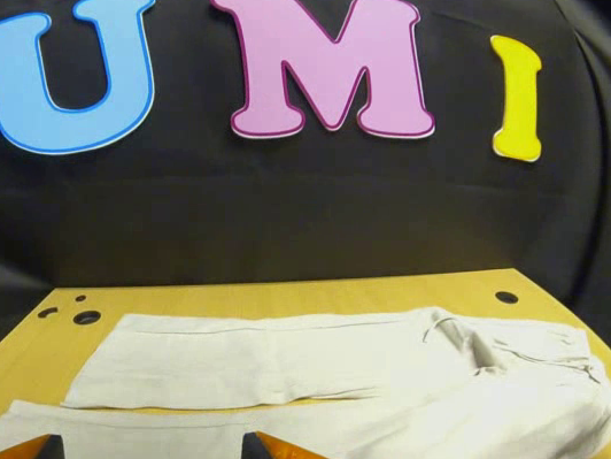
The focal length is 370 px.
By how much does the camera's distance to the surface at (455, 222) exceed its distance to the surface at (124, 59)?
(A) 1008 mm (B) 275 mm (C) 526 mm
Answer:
B
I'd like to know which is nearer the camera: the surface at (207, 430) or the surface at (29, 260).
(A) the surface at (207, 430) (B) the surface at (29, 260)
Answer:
A
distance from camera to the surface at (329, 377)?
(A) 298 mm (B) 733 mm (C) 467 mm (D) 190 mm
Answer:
C
